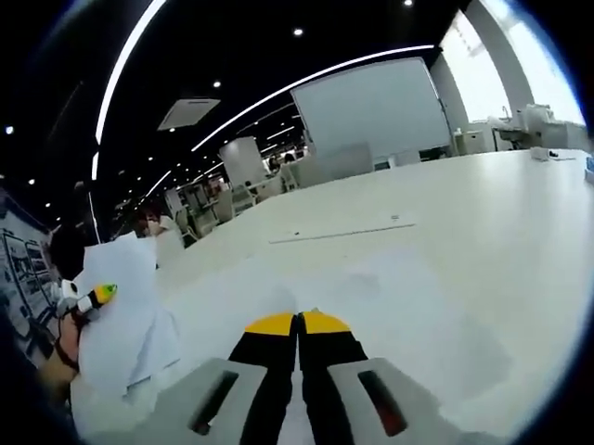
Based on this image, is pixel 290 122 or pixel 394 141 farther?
pixel 290 122

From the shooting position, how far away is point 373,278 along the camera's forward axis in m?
0.203

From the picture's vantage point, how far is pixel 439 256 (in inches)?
7.24

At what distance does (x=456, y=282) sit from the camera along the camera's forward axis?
138 mm

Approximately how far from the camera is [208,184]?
4.610 m

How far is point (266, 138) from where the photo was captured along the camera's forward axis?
475.4 centimetres

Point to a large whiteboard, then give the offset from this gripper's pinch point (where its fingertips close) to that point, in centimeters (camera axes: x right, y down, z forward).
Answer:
[371,111], offset (42.4, -72.4, 82.2)

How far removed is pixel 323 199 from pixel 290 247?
0.319m

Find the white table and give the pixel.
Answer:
[483,213]

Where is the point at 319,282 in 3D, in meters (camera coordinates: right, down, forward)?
(0.027, 0.070, 0.234)

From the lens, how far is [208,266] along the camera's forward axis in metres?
0.423

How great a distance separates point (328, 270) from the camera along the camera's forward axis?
0.254 metres

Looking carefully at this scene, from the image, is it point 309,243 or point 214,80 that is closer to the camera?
point 309,243

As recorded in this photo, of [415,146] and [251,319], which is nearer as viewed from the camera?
[251,319]

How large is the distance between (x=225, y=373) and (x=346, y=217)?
1.284 ft

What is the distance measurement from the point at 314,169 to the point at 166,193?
16.670 ft

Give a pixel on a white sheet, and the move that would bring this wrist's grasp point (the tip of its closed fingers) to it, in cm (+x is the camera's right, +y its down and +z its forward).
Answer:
[390, 306], offset (7.4, 1.9, 2.8)

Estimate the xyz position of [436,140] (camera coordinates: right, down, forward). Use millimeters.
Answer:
(848, -520, 889)

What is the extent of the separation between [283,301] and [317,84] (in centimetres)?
121.3

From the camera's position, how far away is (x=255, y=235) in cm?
52.1
